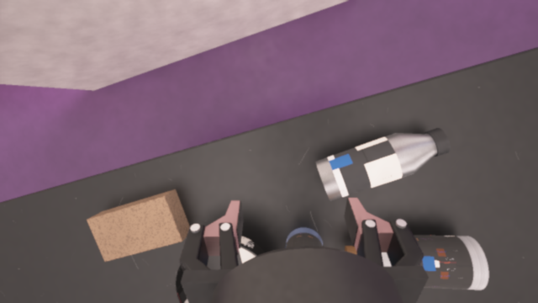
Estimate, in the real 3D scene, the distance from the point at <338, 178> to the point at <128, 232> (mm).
294mm.
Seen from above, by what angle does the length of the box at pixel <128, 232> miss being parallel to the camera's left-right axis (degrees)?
18°.
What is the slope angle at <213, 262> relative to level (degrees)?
0°.
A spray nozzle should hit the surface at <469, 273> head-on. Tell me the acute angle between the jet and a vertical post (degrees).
6°.
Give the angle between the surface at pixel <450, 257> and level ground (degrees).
38°.
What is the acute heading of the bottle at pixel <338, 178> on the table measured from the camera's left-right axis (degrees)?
22°.
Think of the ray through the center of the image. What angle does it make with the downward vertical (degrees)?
12°.
